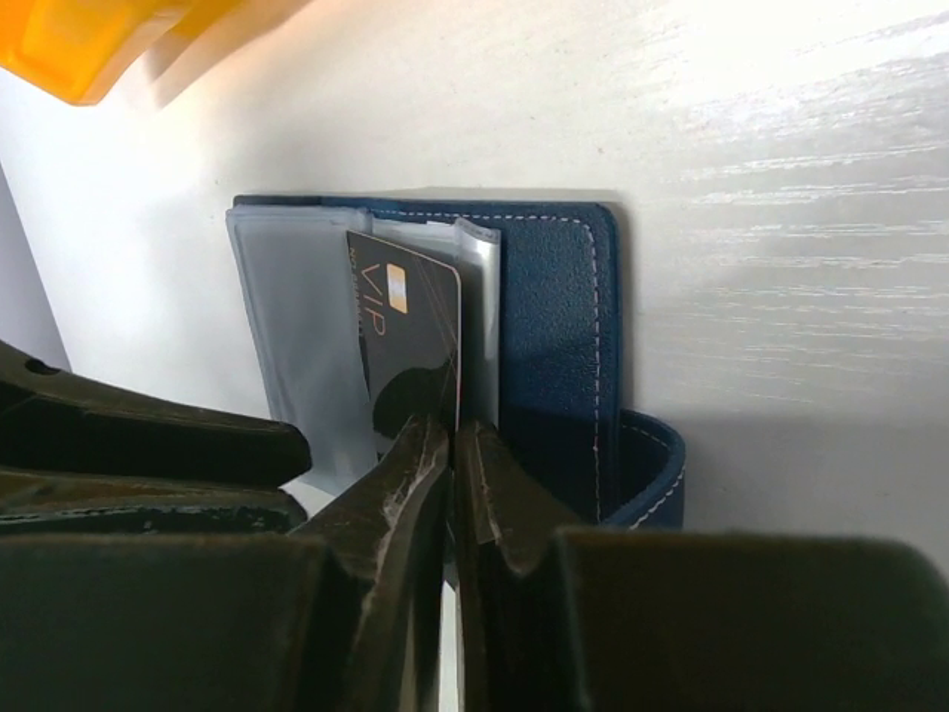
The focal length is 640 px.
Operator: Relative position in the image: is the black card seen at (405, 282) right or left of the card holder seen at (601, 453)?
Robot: left
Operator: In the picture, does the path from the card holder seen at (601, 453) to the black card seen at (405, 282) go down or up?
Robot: up
